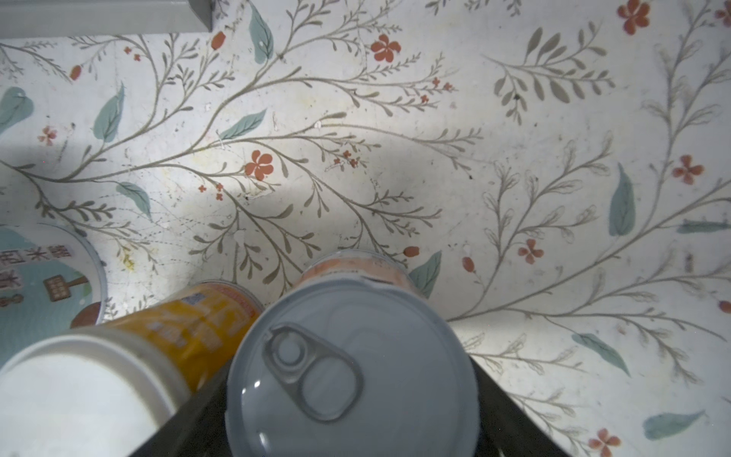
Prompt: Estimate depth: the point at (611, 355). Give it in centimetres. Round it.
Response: 13

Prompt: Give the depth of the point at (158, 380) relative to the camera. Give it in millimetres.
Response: 73

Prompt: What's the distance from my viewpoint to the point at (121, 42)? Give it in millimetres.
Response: 145

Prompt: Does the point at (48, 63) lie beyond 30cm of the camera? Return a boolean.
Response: false

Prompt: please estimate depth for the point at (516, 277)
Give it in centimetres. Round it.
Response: 14

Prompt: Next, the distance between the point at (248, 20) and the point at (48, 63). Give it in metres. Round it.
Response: 0.12

